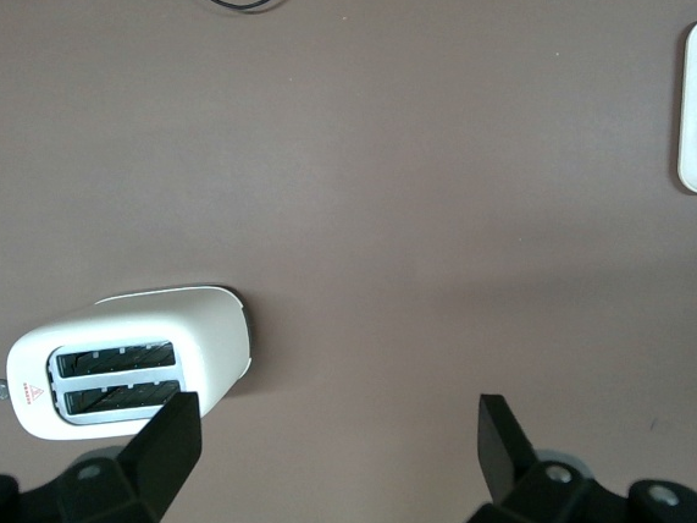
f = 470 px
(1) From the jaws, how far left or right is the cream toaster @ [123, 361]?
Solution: Left 26.4 cm.
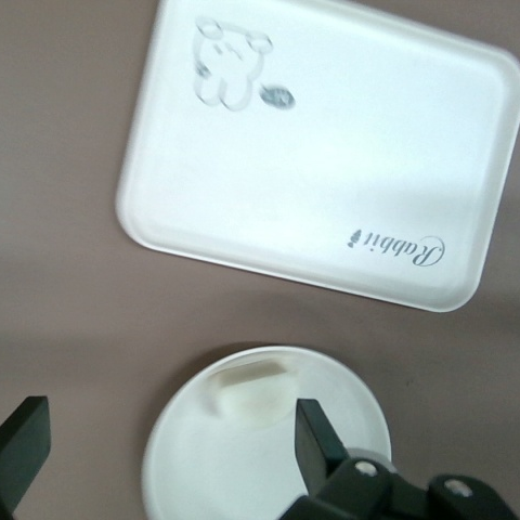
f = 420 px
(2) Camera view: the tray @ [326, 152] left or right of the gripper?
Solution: Right.
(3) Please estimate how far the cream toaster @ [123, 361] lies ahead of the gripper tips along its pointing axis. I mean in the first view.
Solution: 35.1 cm.
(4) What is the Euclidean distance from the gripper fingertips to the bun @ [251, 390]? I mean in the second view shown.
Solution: 18.5 cm.
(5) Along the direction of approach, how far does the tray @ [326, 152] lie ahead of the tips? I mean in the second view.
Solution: 18.6 cm.
